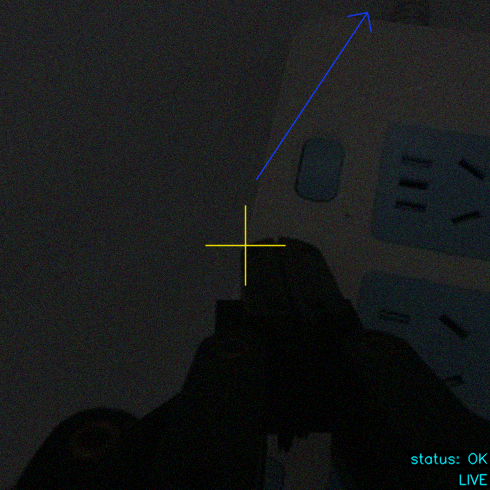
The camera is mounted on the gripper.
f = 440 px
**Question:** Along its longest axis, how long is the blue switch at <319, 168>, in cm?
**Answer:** That's around 1.8 cm.

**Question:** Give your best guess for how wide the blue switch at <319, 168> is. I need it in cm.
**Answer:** Something like 1.2 cm.

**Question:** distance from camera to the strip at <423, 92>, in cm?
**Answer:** 12.4 cm.

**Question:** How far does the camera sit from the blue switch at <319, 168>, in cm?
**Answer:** Roughly 12.2 cm from the viewpoint.

